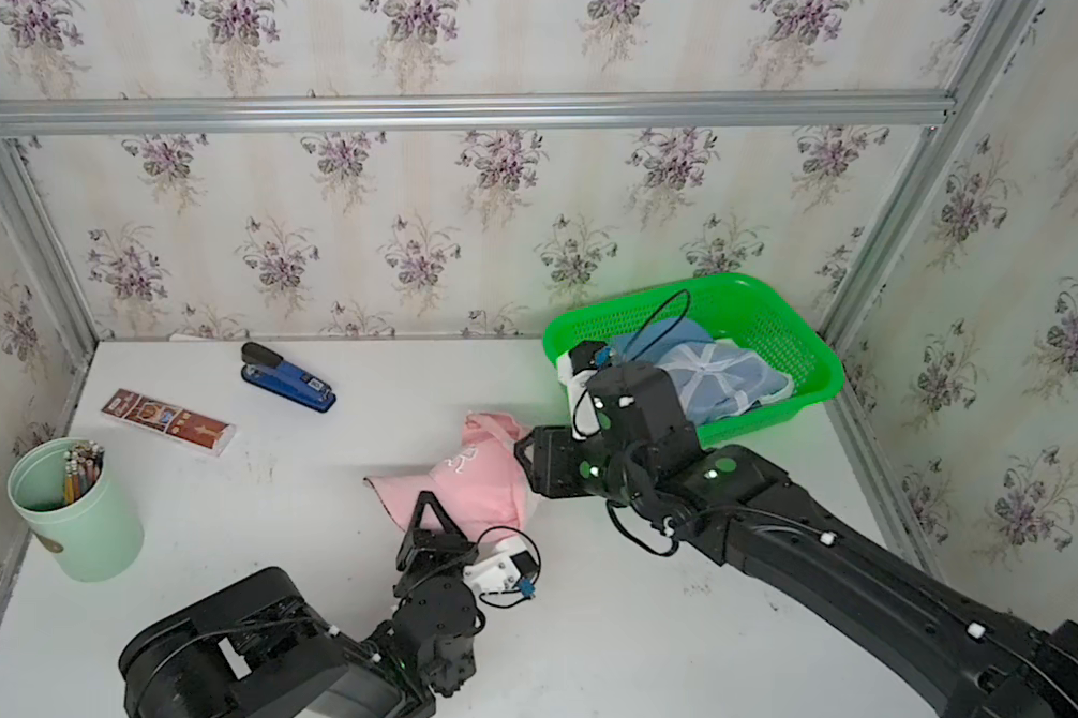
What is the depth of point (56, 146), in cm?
102.1
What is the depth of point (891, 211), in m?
1.083
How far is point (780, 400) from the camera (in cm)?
104.4
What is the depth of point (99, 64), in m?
0.936
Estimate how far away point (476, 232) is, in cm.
113.4
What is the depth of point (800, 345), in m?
1.127
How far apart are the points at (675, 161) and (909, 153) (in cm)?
29.9
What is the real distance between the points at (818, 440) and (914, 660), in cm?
68.7
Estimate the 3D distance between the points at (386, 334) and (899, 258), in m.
0.761
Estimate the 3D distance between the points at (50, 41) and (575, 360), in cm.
71.9
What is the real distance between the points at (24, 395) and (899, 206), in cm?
124.3
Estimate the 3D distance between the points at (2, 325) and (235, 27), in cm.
49.5
